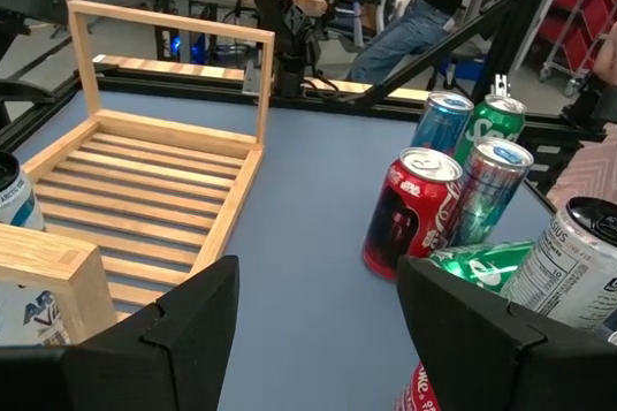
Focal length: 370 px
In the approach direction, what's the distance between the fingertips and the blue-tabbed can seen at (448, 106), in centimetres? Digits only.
32.9

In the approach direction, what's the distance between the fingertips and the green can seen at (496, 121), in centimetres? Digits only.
36.8

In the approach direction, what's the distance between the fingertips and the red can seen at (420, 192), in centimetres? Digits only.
20.2

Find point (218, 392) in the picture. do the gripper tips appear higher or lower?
Higher.

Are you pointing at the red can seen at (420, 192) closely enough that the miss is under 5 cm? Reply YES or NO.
NO.

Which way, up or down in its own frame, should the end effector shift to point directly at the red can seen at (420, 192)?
down

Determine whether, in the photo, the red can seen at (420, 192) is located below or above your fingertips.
Above.

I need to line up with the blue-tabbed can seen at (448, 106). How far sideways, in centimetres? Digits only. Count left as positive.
-17.0

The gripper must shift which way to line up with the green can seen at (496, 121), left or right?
right

